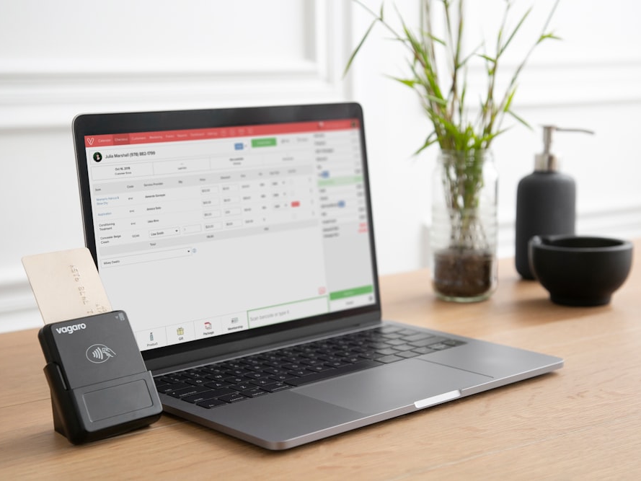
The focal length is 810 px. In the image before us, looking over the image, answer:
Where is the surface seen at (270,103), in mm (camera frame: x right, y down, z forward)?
(-130, -359, 2125)

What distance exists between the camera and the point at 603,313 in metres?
1.15

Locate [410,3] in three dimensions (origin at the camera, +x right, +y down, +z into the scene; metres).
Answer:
(0.26, -0.67, 2.29)

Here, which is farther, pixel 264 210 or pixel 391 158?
pixel 391 158

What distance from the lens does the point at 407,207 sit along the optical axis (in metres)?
2.43

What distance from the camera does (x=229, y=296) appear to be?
949 mm

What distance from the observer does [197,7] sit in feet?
6.62

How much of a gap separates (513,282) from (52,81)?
1.14m

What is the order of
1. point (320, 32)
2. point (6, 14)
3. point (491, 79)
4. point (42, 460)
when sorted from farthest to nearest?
point (320, 32)
point (6, 14)
point (491, 79)
point (42, 460)

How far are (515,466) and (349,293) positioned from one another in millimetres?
443

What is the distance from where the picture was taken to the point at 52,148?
74.4 inches

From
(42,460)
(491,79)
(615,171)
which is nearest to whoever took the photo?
(42,460)

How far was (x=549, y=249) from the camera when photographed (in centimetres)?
118

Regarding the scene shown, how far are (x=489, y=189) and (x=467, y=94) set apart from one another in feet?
4.10

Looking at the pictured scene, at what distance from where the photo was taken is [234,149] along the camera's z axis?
0.97m

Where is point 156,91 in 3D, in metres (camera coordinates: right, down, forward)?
(-0.40, -0.36, 1.98)

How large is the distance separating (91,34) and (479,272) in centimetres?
115

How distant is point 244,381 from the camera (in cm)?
83

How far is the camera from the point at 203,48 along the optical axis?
2.05 m

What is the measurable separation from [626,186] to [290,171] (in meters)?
2.17

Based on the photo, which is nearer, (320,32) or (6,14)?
(6,14)

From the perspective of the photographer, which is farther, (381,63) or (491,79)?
(381,63)

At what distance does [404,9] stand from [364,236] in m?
1.38
